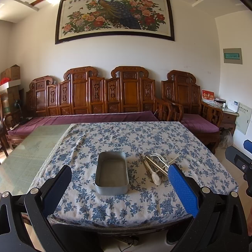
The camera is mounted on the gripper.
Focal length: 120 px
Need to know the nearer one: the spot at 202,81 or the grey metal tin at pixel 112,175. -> grey metal tin at pixel 112,175
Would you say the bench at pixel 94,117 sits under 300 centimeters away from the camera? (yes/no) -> Yes.
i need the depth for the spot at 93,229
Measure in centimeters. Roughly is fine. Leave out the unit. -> 29
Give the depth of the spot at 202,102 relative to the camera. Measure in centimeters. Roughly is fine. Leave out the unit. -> 159
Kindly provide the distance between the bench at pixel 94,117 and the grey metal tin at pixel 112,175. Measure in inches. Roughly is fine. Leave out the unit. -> 43
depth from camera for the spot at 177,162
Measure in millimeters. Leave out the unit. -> 555
